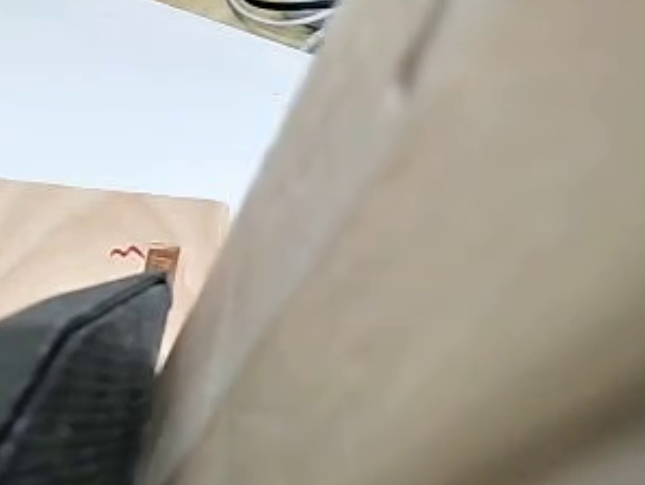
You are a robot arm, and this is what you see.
Need depth of the spot at (301,206) from the camera. Answer in cm. Roughly is fine. Tell me briefly. Somewhere near 6 centimeters.
distance camera the leg located at (624,126)
Answer in cm. Roughly is fine. Tell me briefly. Around 4 centimeters.
Give the depth of the spot at (464,156) relative to the camera. Answer in cm. Roughly is fine. Tell me briefly. 5 centimeters or so.
Going by depth from the camera, is the spot at (42,354) the nearer one relative to the spot at (224,22)? (Y/N) Y
Depth comparison between the spot at (481,241) and the spot at (146,124): which is farther? Tell me briefly. My answer is the spot at (146,124).
